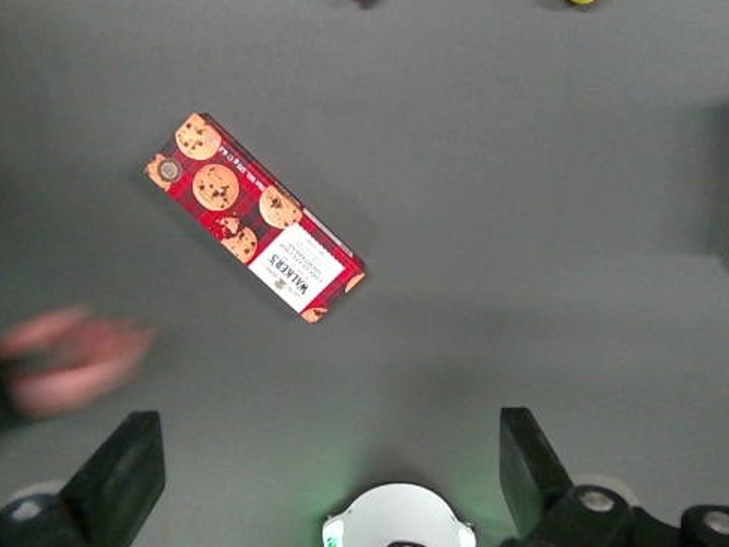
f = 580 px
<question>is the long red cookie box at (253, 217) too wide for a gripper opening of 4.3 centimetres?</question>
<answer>yes</answer>
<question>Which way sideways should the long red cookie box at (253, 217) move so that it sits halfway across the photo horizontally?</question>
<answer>right</answer>
